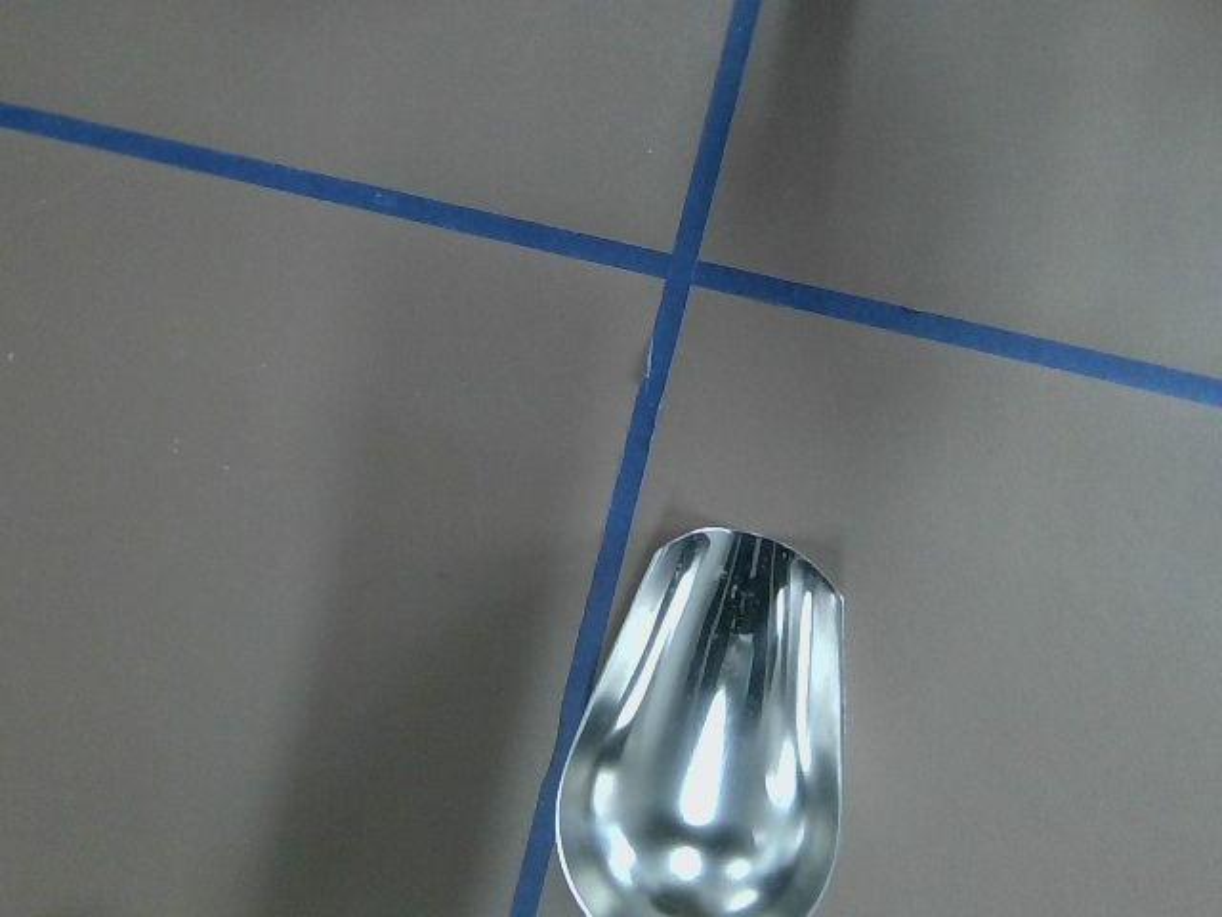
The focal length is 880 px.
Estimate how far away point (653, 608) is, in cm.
33.1
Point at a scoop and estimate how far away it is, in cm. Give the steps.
Position in the image: (697, 807)
Endpoints: (583, 720), (840, 725)
Apparent size = sqrt((840 - 583)^2 + (725 - 720)^2) = 257 px
Real size ≈ 9.4 cm
Distance = focal length * real size / apparent size = 880 * 9.4 / 257 = 32.2 cm
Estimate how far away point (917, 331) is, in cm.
33.5
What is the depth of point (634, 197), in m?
0.34
